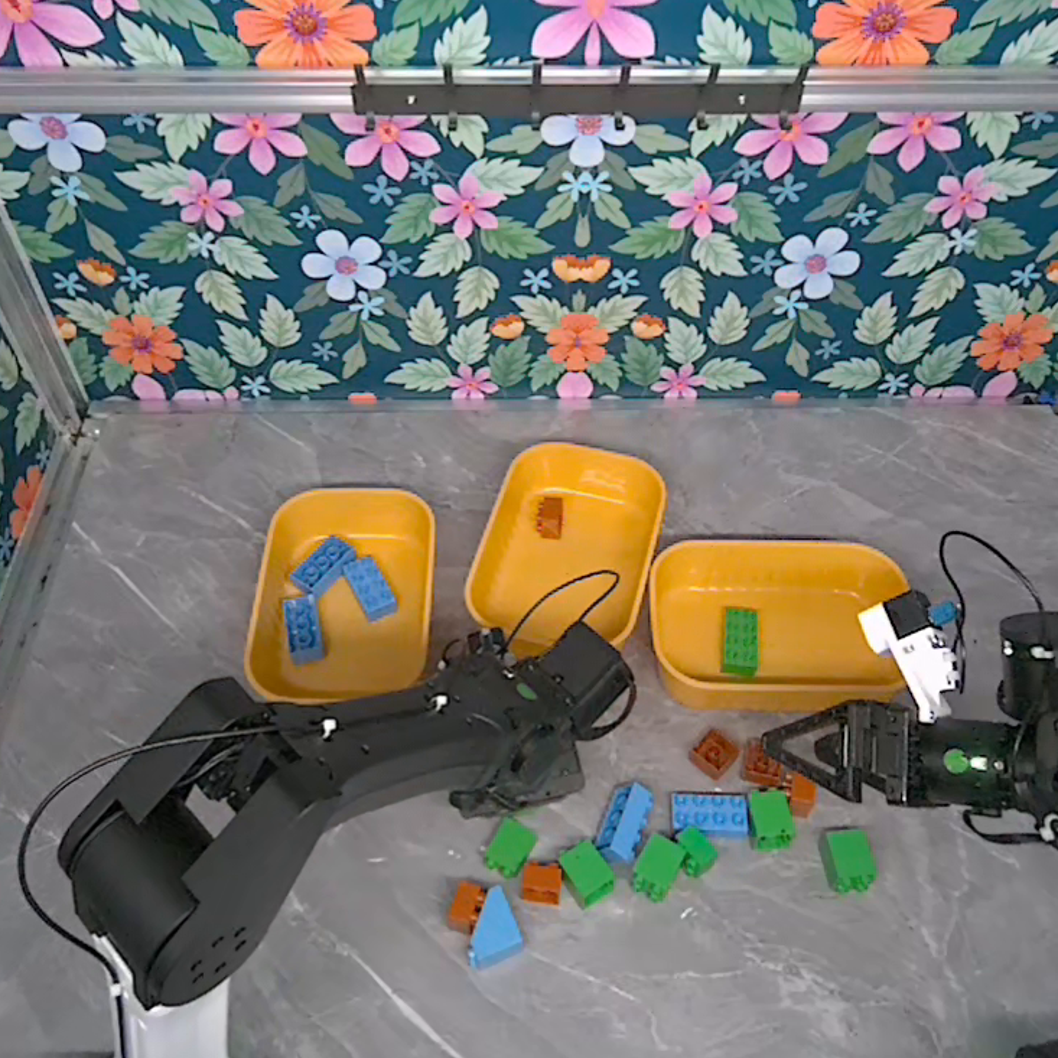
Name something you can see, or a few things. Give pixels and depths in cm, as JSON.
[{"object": "blue long lego brick", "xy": [335, 553], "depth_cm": 106.4}, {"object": "blue lego brick", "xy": [625, 806], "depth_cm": 89.0}, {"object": "green lego small brick", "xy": [660, 860], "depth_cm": 86.7}, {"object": "brown lego brick cluster", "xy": [713, 752], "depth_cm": 93.8}, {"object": "black bracket on back rail", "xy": [615, 103], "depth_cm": 93.3}, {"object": "brown lego brick", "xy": [543, 881], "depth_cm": 86.9}]
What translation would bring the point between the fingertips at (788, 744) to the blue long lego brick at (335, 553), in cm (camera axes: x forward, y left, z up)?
28.4, 38.4, 12.7
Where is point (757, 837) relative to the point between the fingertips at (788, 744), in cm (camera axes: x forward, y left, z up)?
10.7, 0.0, -10.3
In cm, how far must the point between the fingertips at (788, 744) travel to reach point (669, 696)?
20.1
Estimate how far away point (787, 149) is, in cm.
101.4
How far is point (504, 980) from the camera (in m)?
0.834
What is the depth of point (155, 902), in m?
0.481
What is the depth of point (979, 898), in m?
0.874
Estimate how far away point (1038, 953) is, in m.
0.847
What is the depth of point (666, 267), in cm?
112.4
